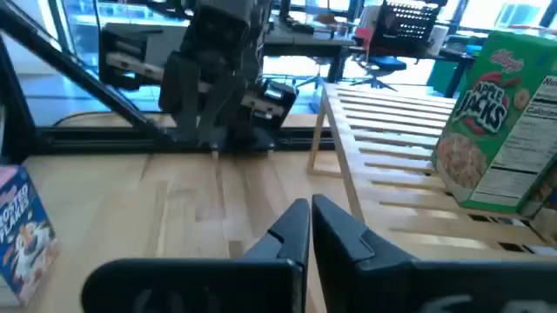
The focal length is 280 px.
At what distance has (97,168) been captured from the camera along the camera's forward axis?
0.465 metres

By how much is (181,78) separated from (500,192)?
27.5cm

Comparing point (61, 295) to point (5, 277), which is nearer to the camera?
point (5, 277)

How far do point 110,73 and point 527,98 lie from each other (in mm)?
334

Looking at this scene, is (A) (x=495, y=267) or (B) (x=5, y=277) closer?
(A) (x=495, y=267)

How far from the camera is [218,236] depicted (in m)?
0.378

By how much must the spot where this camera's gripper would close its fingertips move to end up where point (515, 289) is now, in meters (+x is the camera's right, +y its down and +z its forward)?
(0.018, -0.002, -0.074)

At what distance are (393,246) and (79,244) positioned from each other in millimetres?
398

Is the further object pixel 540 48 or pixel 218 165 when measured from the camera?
pixel 218 165

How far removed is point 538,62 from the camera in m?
0.178

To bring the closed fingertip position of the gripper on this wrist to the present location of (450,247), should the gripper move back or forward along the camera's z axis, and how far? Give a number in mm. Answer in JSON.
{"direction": "forward", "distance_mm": 76}

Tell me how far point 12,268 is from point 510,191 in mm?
431

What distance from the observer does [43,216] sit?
0.296 metres

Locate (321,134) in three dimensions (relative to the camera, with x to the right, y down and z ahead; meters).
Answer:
(0.086, -0.050, 0.633)

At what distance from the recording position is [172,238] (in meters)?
0.366

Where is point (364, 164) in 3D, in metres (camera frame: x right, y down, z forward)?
(0.074, 0.007, 0.259)

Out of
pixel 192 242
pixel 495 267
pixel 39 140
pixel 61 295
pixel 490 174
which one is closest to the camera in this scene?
pixel 495 267

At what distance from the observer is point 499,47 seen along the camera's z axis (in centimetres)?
20.8

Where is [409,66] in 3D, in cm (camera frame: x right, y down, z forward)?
(147.0, -105.3, 326.5)

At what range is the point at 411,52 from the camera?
227.2 cm

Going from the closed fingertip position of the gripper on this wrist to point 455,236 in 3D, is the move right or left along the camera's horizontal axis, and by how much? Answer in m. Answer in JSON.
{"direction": "right", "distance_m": 0.110}

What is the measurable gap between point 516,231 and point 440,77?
11.804 feet

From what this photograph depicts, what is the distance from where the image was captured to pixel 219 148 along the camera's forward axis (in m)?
0.536

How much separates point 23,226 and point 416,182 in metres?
0.368

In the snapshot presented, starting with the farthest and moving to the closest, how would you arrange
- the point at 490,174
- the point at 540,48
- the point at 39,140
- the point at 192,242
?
the point at 39,140 > the point at 192,242 > the point at 490,174 > the point at 540,48

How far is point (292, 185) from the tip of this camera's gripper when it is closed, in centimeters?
38.6

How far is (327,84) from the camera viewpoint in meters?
0.449
